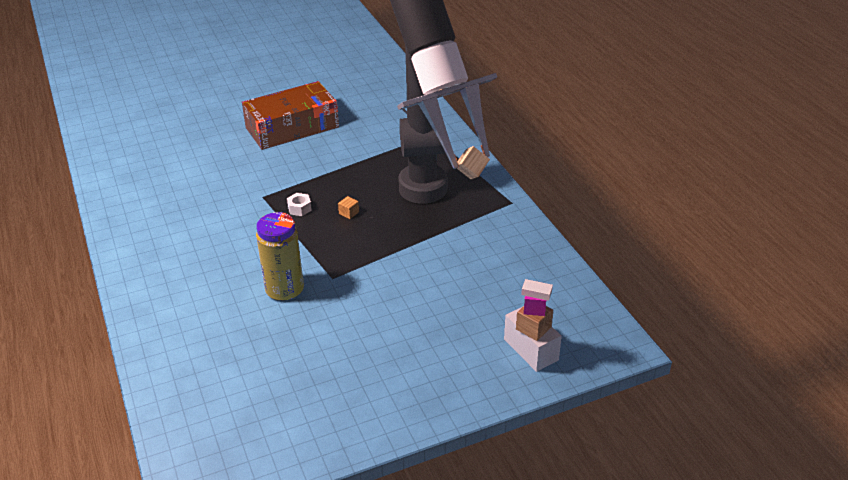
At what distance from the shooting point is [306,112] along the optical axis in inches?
72.13

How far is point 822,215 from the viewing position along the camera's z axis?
3175 millimetres

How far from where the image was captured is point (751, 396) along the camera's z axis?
2.56 metres

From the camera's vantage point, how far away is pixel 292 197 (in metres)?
1.68

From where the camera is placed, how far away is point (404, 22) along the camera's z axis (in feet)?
3.63

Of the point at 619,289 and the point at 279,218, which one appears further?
the point at 619,289

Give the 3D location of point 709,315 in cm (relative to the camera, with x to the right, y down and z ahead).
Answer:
(86.1, 22.8, 280.7)

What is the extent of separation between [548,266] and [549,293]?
0.25 m

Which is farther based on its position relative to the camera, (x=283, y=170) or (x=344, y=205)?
(x=283, y=170)

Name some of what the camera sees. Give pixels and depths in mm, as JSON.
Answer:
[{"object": "block", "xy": [537, 289], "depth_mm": 1316}]

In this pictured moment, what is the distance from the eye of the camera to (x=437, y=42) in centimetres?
110.0

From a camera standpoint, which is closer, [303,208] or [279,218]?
[279,218]

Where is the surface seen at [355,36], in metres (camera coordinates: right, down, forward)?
(-0.162, -0.480, 2.197)

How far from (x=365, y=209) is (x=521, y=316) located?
45.0 cm

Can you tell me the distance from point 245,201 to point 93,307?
1379 mm

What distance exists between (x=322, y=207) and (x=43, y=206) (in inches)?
76.90

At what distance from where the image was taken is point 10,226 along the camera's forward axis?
3179mm

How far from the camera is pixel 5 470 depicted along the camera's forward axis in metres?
2.40
